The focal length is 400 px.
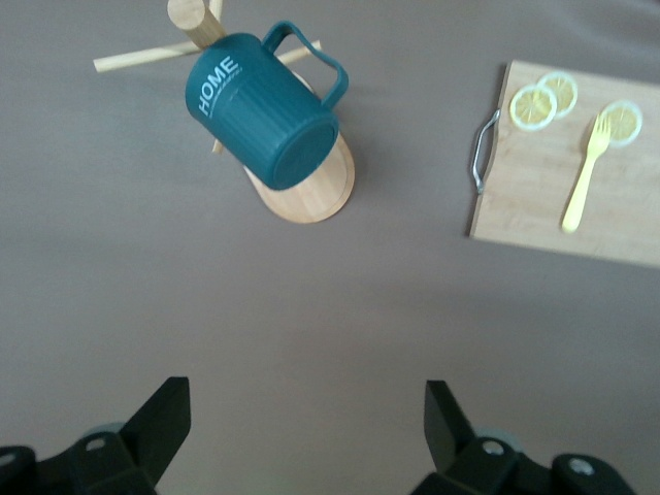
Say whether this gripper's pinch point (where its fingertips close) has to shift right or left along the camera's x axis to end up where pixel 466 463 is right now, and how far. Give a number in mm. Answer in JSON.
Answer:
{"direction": "right", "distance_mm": 44}

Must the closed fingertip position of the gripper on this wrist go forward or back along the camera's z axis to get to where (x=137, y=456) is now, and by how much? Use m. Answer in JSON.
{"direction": "back", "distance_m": 0.050}

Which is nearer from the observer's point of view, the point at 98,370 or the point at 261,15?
the point at 261,15

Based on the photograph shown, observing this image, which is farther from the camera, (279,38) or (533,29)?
(533,29)

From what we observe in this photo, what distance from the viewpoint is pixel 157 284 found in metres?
0.584

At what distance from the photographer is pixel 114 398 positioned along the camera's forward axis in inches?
24.22

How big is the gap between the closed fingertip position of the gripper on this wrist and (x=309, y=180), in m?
0.420

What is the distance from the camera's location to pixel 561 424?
636 mm

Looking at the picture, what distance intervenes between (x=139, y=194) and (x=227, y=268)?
160 millimetres

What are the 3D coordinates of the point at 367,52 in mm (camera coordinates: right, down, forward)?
(46, -268, 533)

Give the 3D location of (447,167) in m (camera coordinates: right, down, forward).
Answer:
(0.160, -0.119, 0.562)

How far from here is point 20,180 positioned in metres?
0.555

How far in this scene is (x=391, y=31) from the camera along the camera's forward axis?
0.529 meters

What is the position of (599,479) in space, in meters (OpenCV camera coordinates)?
(0.062, 0.053, 0.092)

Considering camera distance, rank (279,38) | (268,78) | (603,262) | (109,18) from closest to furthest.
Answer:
(268,78), (279,38), (109,18), (603,262)

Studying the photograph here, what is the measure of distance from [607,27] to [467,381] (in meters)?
0.528

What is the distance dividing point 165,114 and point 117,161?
0.311 feet

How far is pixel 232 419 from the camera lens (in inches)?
24.59

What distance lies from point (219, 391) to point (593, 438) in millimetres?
605

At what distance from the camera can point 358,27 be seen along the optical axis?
527 mm

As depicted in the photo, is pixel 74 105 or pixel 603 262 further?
pixel 603 262

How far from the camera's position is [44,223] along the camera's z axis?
0.566 meters

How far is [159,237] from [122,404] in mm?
274

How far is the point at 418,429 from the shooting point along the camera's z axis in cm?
63.3

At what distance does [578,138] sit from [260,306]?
503 millimetres

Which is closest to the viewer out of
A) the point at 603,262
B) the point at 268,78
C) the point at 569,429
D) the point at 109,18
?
the point at 268,78

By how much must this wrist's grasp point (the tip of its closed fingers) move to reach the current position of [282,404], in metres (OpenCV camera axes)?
(-0.069, 0.176, 0.457)
